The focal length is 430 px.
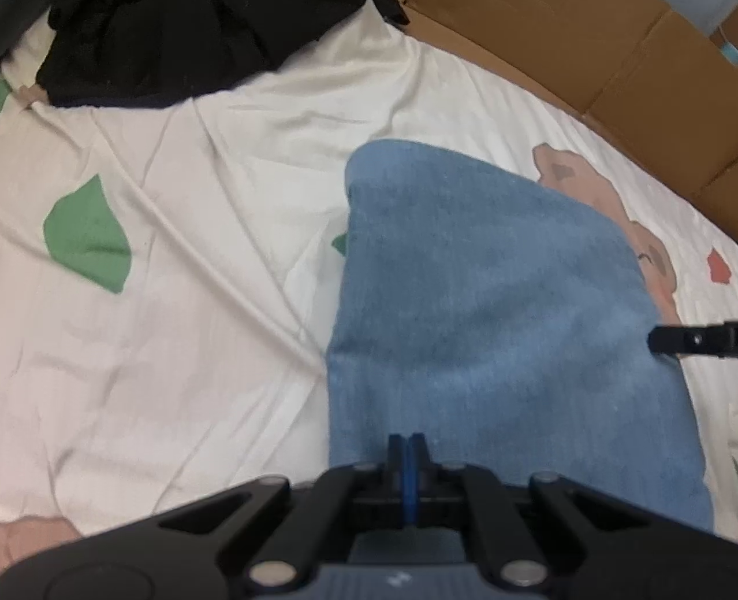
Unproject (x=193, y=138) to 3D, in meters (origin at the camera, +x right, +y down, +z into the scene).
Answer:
(-0.110, -0.103, 0.241)

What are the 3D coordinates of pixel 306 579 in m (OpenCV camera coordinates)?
(-0.011, 0.045, 0.059)

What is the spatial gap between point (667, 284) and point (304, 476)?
36.9cm

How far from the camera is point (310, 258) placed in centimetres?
24.1

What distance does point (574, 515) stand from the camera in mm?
68

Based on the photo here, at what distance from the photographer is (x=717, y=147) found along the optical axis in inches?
15.97

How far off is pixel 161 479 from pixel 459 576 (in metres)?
0.16

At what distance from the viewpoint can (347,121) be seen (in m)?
0.29

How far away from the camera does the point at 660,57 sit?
37.7cm

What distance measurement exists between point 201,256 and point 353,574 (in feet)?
0.58

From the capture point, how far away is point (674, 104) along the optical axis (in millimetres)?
408

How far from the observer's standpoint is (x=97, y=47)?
0.763 ft

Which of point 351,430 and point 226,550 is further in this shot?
point 351,430

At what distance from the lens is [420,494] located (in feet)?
0.30

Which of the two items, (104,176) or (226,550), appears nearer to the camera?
(226,550)

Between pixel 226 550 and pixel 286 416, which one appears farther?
pixel 286 416

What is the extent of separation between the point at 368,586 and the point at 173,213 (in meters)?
0.21

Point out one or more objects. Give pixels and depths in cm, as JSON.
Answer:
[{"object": "cream sheet", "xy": [184, 298], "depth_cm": 20.1}, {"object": "folded blue garment", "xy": [490, 315], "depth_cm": 18.4}]
